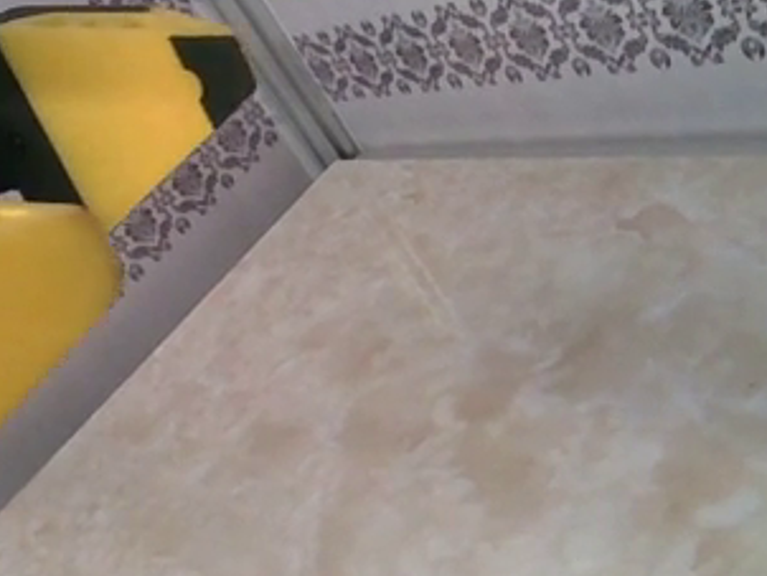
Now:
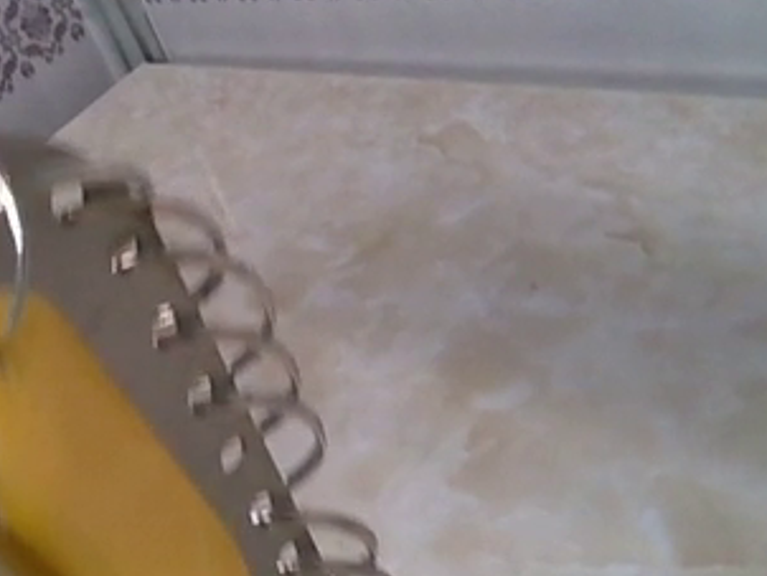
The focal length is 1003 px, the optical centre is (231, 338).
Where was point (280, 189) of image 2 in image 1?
[480, 287]
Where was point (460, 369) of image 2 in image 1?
[680, 479]
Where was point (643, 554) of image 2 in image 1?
out of view
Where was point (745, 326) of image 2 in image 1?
out of view
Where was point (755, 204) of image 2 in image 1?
out of view
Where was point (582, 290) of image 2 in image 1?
out of view
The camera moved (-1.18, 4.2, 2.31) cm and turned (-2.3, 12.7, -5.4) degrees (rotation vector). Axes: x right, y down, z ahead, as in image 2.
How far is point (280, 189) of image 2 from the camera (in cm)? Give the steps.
Same point in image 1: (480, 287)
Lens distortion: small
Corrected for the turn = (480, 287) rotated by (2.3, -12.7, 5.4) degrees = (259, 261)
Disparity in y = 261 - 189 = 72 px
Pixels from centre = 261 - 338 = -77 px
Depth = (focal length * move down - pixels from centre * move ahead) / disparity = (1003 * 4.2 - (-77) * 2.31) / 72 = (4212.6 - (-177.87)) / 72 = 4390.47 / 72 = 61.0 cm
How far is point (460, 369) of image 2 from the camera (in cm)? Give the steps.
Same point in image 1: (680, 479)
Lens distortion: small
Corrected for the turn = (680, 479) rotated by (2.3, -12.7, 5.4) degrees = (420, 458)
Disparity in y = 458 - 369 = 89 px
Pixels from centre = 458 - 338 = 120 px
Depth = (focal length * move down - pixels from centre * move ahead) / disparity = (1003 * 4.2 - 120 * 2.31) / 89 = (4212.6 - 277.2) / 89 = 3935.4 / 89 = 44.2 cm
